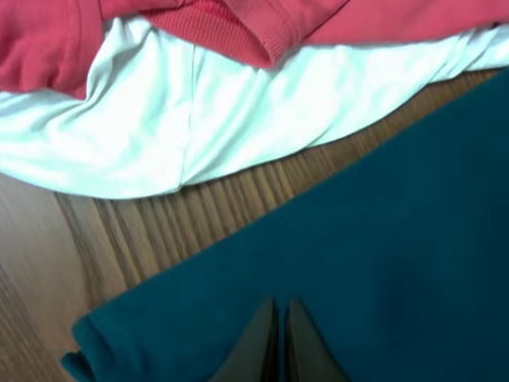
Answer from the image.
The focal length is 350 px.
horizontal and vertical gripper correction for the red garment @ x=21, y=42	left by 0.118 meters, up by 0.065 meters
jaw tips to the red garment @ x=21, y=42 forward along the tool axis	0.096 meters
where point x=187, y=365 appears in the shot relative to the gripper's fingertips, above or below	below
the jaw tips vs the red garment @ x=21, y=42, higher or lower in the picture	lower
